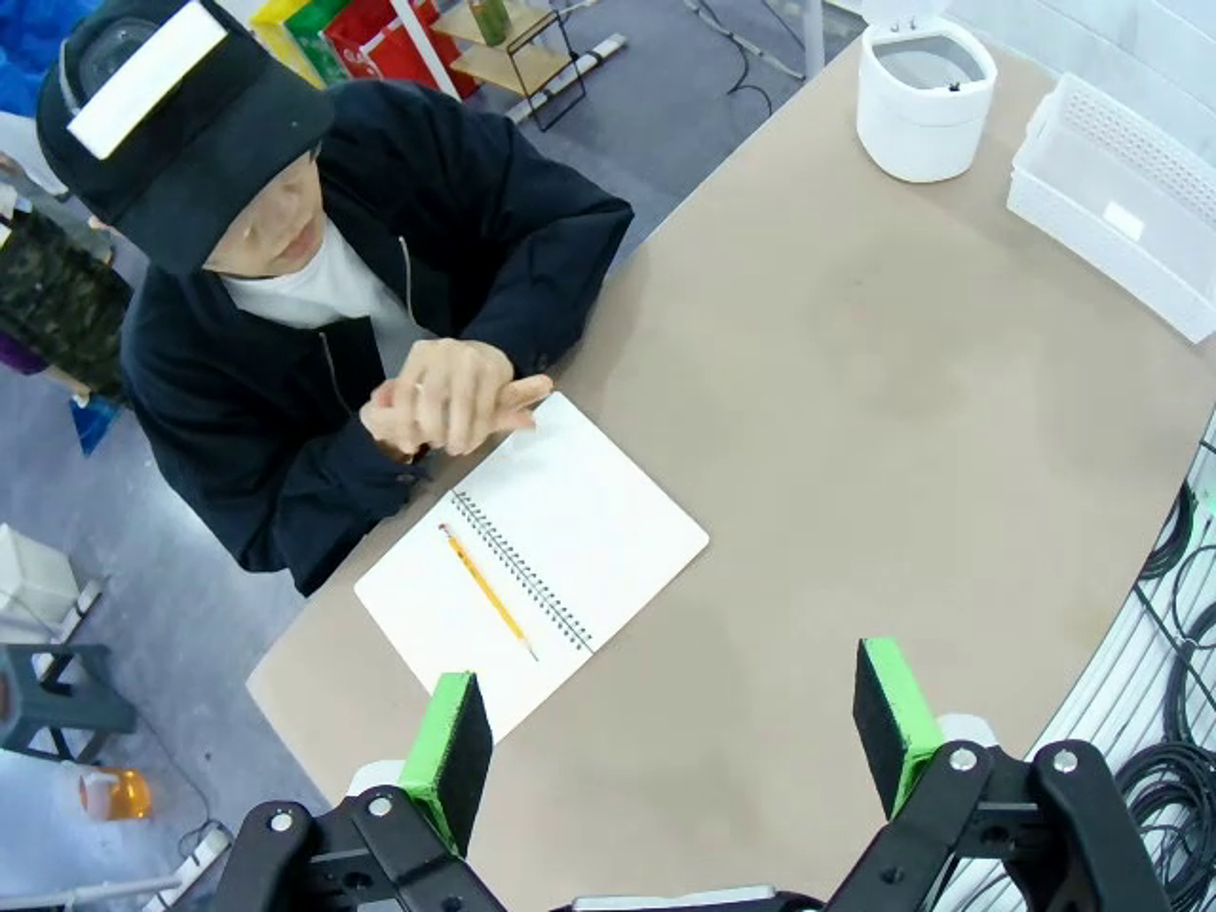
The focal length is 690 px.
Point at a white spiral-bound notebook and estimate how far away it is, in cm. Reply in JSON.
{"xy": [563, 527], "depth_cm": 61.9}
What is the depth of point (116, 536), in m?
1.80
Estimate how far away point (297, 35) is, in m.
1.90
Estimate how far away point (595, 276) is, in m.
0.65
